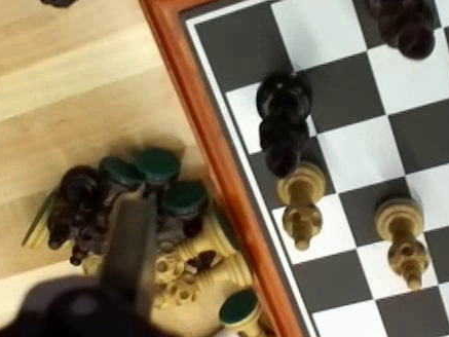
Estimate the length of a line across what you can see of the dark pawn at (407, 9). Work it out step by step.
Actual span ≈ 2.3 cm
Endpoints: (377, 22), (427, 2)
Span in the image = sqrt((427 - 377)^2 + (22 - 2)^2) = 54 px
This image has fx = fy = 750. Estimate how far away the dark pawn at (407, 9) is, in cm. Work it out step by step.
Distance = focal length * actual span / span in the image = 750 * 2.3 / 54 = 31.9 cm
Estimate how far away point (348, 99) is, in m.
0.408
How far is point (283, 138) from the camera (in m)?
0.354
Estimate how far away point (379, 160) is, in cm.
42.3
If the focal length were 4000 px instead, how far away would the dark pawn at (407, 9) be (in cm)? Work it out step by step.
Distance = focal length * actual span / span in the image = 4000 * 2.3 / 54 = 170.4 cm
